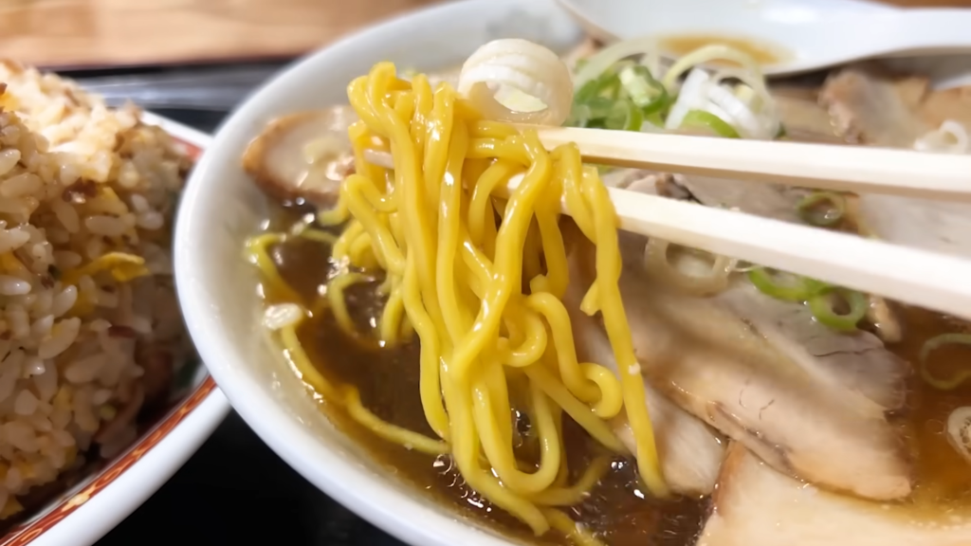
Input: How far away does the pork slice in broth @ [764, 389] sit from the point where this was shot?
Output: Estimated at 0.205 metres.
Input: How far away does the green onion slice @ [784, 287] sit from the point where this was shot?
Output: Estimated at 0.220 metres.
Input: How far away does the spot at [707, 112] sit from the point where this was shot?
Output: Estimated at 0.253 metres.
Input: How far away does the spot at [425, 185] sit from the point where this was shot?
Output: Estimated at 0.205 metres.
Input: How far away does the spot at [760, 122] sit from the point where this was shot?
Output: Estimated at 0.253 metres.
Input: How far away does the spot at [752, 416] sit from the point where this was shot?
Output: Estimated at 0.201 metres.
